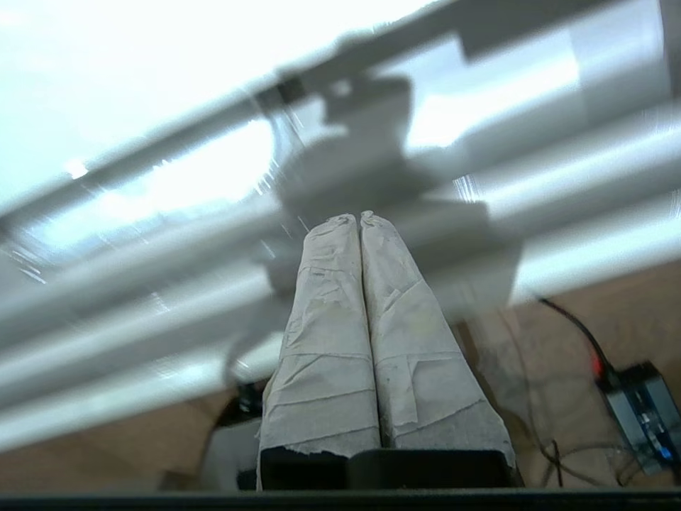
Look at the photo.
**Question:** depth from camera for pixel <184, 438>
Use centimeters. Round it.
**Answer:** 106

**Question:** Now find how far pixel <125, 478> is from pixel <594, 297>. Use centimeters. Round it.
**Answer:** 115

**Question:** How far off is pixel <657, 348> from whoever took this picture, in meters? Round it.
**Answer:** 0.86

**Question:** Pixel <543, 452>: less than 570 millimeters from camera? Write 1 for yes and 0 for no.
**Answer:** 0

